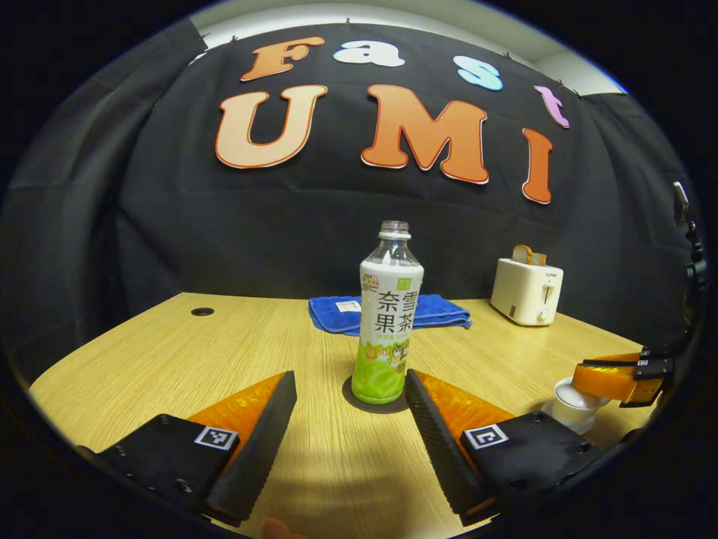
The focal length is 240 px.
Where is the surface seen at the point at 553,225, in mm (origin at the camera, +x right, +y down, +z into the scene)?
(705, -184, 643)

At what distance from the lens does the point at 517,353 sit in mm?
349

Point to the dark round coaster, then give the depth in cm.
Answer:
(374,403), 22.9 cm

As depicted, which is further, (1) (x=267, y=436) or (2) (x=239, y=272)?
(2) (x=239, y=272)

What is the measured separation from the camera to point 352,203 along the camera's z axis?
1.897ft

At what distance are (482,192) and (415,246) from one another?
0.29 m

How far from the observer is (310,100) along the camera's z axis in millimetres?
500

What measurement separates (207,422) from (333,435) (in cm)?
15.3

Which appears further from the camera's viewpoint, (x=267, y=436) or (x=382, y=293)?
(x=382, y=293)

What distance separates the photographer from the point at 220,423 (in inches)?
3.03

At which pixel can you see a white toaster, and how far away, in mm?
(526, 292), 477 mm

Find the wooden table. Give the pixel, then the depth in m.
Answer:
(169, 359), 0.249 m

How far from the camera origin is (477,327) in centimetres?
48.2

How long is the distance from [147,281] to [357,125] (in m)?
0.79

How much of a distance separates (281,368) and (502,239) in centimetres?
71.4

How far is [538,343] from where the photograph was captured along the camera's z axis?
377 millimetres

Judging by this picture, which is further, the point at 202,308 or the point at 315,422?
the point at 202,308

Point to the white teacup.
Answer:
(572, 408)

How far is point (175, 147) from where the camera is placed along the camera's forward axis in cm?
45.7

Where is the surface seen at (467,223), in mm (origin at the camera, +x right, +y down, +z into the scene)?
(311, -150, 623)

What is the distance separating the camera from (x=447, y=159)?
1.858ft

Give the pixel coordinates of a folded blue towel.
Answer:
[438,313]
